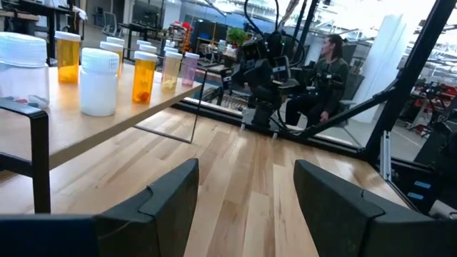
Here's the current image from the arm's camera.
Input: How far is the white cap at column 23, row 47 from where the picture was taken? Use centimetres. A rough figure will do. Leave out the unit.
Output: 18
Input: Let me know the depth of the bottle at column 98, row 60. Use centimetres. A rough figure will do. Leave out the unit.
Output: 21
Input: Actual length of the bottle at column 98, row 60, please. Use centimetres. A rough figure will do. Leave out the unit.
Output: 6
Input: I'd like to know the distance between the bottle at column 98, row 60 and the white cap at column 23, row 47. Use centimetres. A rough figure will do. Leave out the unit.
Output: 5
